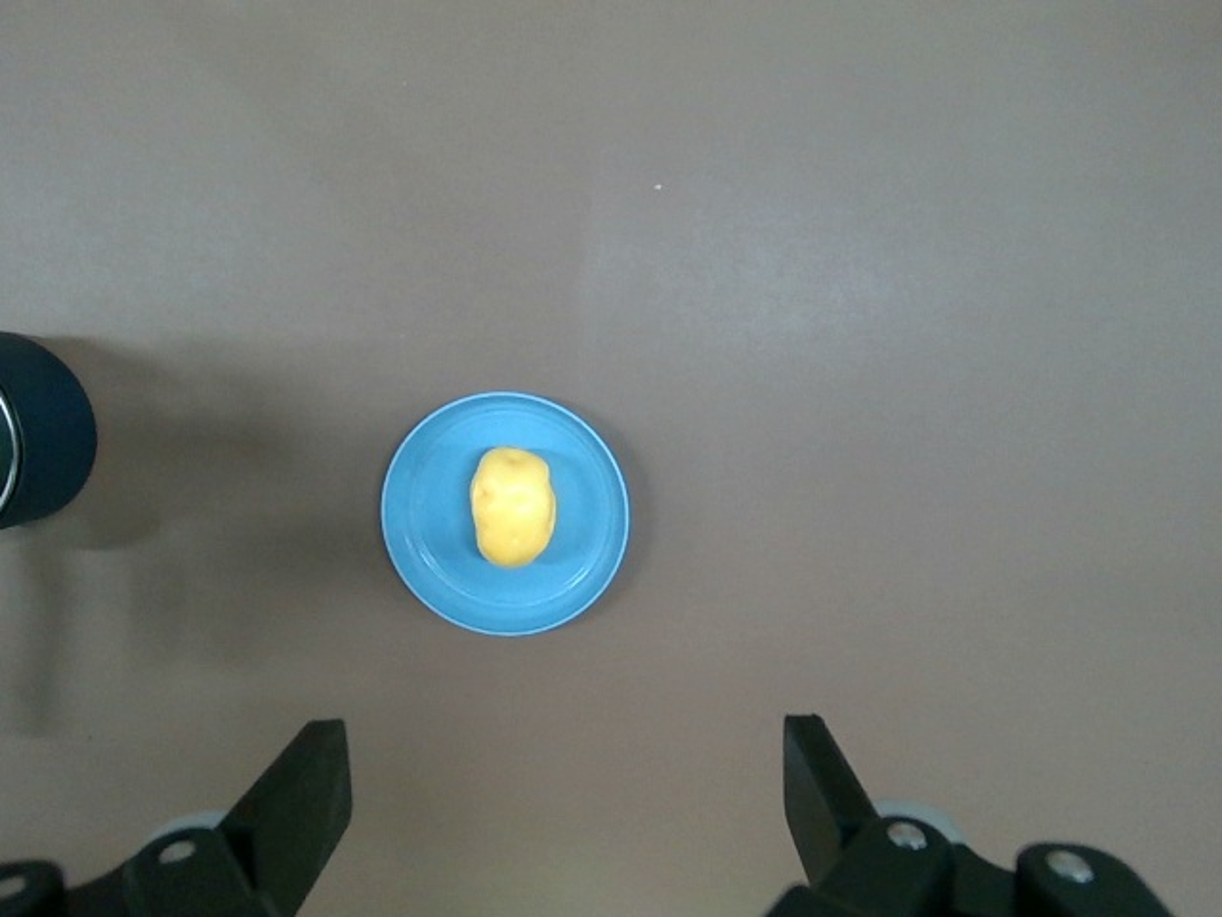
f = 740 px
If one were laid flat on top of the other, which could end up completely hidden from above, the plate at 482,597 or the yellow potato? the yellow potato
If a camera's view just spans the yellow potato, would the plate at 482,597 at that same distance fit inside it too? no
